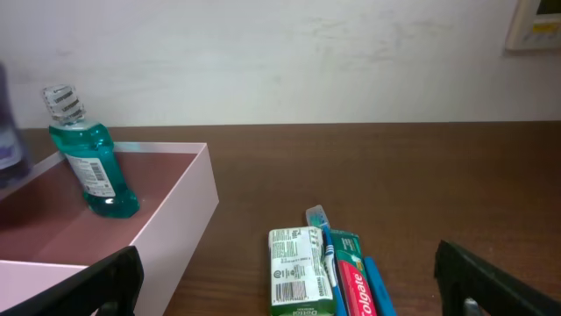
Taking 0.4 m as the threshold, is the spot at (540, 286) beyond it from the camera? Answer: No.
distance the spot at (222, 231) and the spot at (498, 295) Answer: 0.319 m.
The spot at (540, 286) to the spot at (333, 35), how far? Answer: 0.465 m.
Given the spot at (222, 231) and the spot at (300, 153), return the one closer to the camera. Answer: The spot at (222, 231).
I'm checking: the spot at (333, 35) further than 0.3 m from the camera? Answer: Yes.
Measure how much further back the spot at (471, 17) is relative to the spot at (498, 295). Answer: 0.432 m.
Depth to the spot at (472, 106), please. Answer: 0.574 m.
Now find how far the spot at (300, 153) is from the spot at (471, 17). Answer: 0.384 m.
